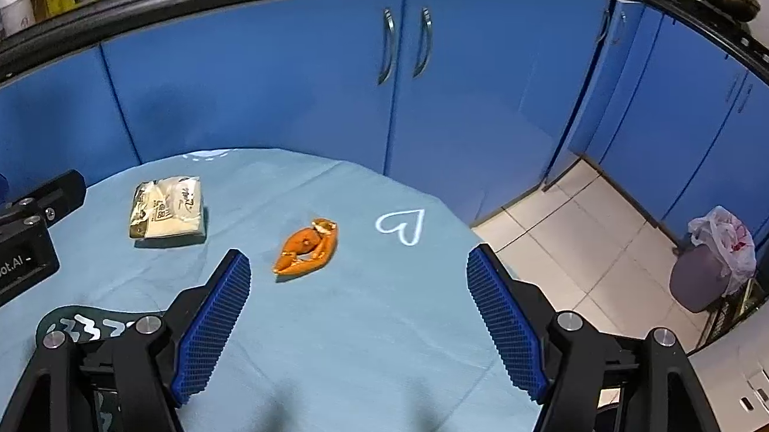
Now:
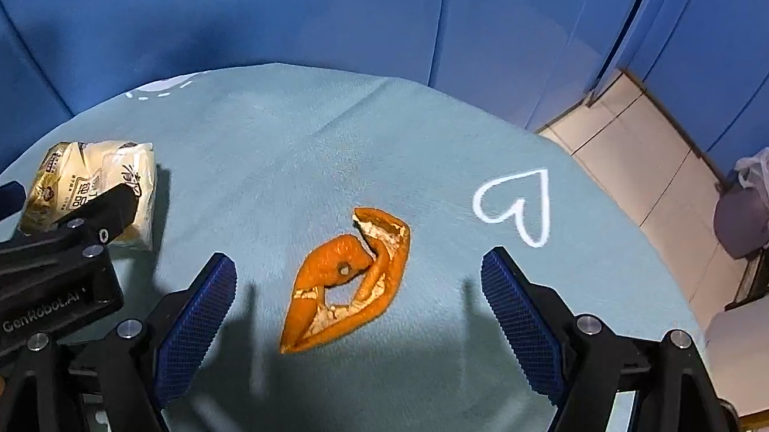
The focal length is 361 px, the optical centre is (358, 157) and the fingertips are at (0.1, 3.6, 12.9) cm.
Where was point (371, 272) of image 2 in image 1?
[319, 245]
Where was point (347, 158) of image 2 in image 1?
[311, 199]
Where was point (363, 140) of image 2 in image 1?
[321, 190]
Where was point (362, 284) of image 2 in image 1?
[314, 251]
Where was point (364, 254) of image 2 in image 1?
[316, 237]
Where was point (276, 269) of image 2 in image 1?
[270, 248]
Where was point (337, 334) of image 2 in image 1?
[301, 271]
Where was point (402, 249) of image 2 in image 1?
[333, 234]
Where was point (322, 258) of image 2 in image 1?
[296, 237]
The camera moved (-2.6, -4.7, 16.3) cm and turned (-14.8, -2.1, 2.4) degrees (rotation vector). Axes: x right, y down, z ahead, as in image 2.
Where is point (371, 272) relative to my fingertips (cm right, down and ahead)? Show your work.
In image 1: (319, 245)
Lens distortion: small
With the camera's turn undone = (319, 245) rotated by (14.8, 2.1, -2.4) degrees = (335, 151)
Parallax in y = 151 - 272 = -121 px
Pixels from centre = 151 - 157 = -6 px
Depth = (focal length · move down - pixels from centre · move ahead) / parallax = (361 · (-4.7) - (-6) · 16.3) / (-121) = (-1696.7 - (-97.8)) / (-121) = -1598.9 / (-121) = 13.2 cm
Right of the camera ≈ 0.5 cm
Down from the camera ≈ 4.4 cm
Offset = (right, down, depth) - fingertips = (0.5, 4.4, 13.2) - (0.1, 3.6, 12.9) = (0.4, 0.8, 0.3) cm
Between the fingers? yes
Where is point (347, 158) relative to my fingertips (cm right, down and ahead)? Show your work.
In image 1: (311, 199)
Lens distortion: small
With the camera's turn undone = (311, 199) rotated by (14.8, 2.1, -2.4) degrees = (324, 107)
Parallax in y = 107 - 158 = -51 px
Pixels from centre = 107 - 157 = -50 px
Depth = (focal length · move down - pixels from centre · move ahead) / parallax = (361 · (-4.7) - (-50) · 16.3) / (-51) = (-1696.7 - (-815)) / (-51) = -881.7 / (-51) = 17.3 cm
Right of the camera = (x - centre x) · depth / focal length = (347 - 358) · 17.3 / 361 = -0.5 cm
Down from the camera = (y - centre y) · depth / focal length = (158 - 157) · 17.3 / 361 = 0.0 cm
Offset = (right, down, depth) - fingertips = (-0.5, 0.0, 17.3) - (0.1, 3.6, 12.9) = (-0.6, -3.6, 4.4) cm
Between the fingers? no
